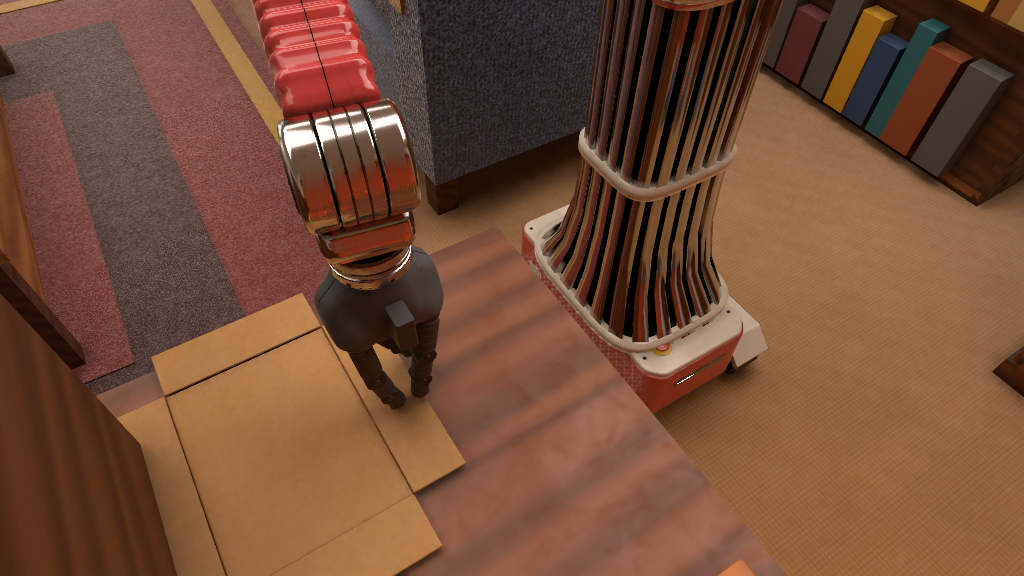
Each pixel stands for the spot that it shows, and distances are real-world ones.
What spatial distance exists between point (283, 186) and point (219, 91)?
588 millimetres

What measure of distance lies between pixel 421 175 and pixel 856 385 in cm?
136.4

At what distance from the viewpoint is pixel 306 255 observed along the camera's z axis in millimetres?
1830

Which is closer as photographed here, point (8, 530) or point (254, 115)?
point (8, 530)

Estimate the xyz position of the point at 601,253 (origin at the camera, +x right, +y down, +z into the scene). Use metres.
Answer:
(0.183, -0.071, 1.352)

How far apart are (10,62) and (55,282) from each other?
1160mm

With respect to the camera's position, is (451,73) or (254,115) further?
(254,115)

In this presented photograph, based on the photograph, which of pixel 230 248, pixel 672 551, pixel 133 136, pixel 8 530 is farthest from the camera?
pixel 133 136

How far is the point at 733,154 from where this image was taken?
1223mm

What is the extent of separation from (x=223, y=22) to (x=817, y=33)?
7.206ft

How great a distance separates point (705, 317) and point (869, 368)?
0.548 meters

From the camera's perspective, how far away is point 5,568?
273 mm

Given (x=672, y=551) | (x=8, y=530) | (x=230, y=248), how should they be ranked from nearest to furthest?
(x=8, y=530), (x=672, y=551), (x=230, y=248)

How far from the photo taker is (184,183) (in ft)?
6.564

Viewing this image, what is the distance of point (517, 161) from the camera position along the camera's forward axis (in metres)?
2.141

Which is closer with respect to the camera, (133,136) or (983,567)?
(983,567)

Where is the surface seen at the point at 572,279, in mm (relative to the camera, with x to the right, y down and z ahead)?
(133, -19, 1448)

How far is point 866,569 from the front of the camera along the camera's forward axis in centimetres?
134.7

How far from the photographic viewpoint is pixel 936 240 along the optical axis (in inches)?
76.52

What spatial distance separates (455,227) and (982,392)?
1428 mm

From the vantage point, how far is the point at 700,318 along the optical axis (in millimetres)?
1425

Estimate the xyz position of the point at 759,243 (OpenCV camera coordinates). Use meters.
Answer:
(0.722, -0.130, 1.925)

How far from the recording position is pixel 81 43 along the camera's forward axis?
248.3cm
